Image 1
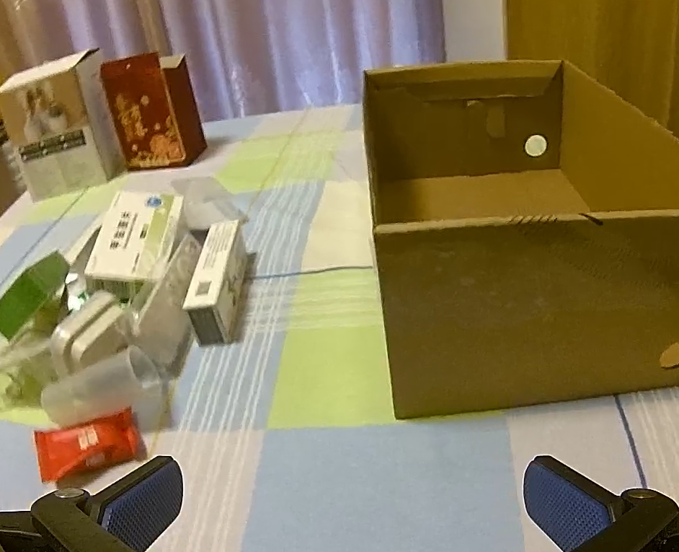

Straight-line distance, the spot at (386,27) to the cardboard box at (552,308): 57.8 inches.
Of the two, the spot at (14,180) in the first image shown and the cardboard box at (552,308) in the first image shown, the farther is the spot at (14,180) in the first image shown.
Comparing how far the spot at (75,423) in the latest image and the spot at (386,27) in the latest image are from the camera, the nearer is the spot at (75,423) in the latest image.
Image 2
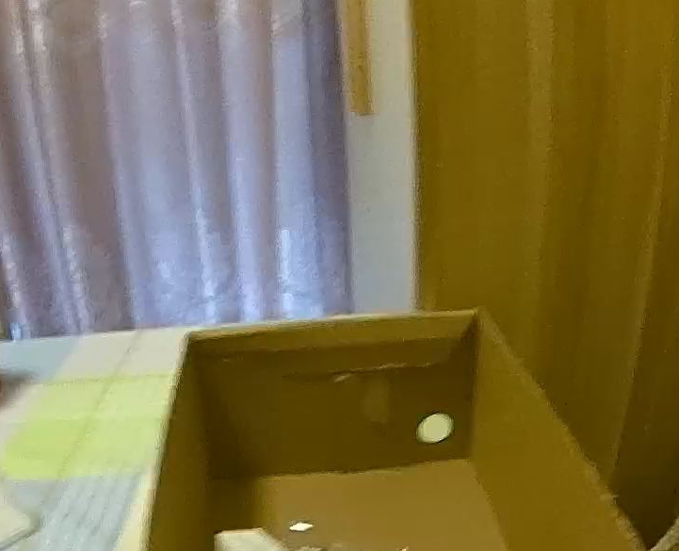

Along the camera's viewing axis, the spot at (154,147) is 62.0 inches out.
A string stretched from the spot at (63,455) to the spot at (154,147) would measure 43.9 inches.
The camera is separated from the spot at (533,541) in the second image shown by 15.6 inches.
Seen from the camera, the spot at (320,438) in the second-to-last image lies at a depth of 12.4 inches.
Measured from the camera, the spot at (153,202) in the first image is 19.8 inches away.
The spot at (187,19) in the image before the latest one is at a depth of 59.3 inches.
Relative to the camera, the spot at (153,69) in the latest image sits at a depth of 59.4 inches.
